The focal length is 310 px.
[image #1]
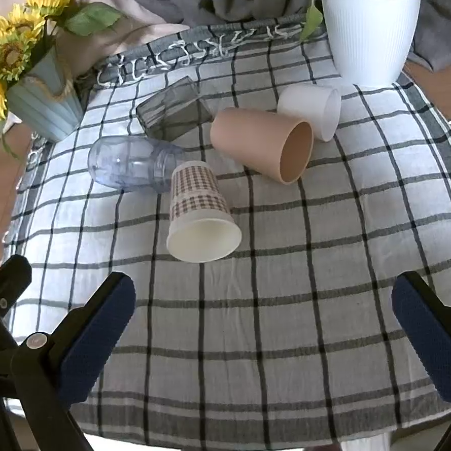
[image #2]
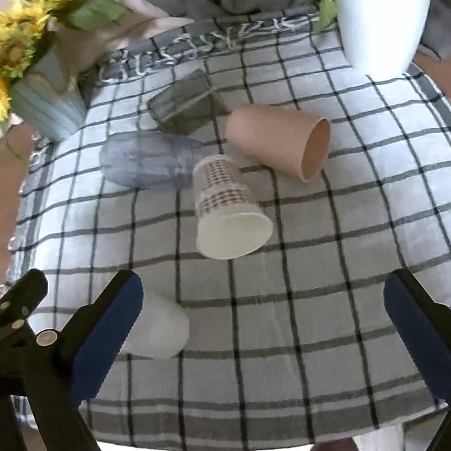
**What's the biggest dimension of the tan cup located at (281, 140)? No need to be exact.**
approximately 0.12 metres

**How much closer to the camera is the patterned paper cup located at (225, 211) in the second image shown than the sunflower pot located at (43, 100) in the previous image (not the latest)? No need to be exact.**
0.14 metres

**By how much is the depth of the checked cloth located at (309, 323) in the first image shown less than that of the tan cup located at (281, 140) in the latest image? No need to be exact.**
0.05 metres

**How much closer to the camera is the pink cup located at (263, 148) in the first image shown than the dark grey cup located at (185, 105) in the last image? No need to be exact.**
0.08 metres

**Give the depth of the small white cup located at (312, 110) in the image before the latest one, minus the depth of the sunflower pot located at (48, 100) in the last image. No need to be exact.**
-0.06 metres

